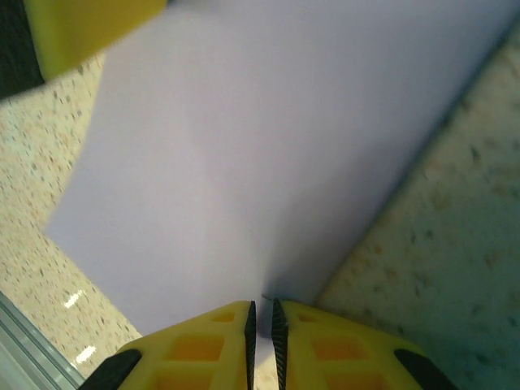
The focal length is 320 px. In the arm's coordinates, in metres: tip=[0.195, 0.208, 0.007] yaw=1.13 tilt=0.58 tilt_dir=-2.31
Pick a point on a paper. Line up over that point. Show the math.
Paper: pixel (257, 127)
Spot straight below the gripper: (270, 312)
Offset right in the picture ≈ -0.002 m
Offset up in the picture ≈ 0.053 m
Picture right, in the arm's axes = (cos(yaw), sin(yaw)) = (cos(1.13), sin(1.13)) = (0.427, 0.904)
Picture up, in the arm's axes = (-sin(yaw), cos(yaw)) = (-0.904, 0.427)
Move = offset right * picture right + offset up * picture up = -0.002 * (0.427, 0.904) + 0.053 * (-0.904, 0.427) = (-0.049, 0.021) m
Target = tip + move = (0.195, 0.208) + (-0.049, 0.021) = (0.146, 0.229) m
Distance to move = sqrt((-0.049)^2 + 0.021^2) = 0.053 m
Lined up to begin with (within 0.02 m)? 0.053 >= 0.02, so no
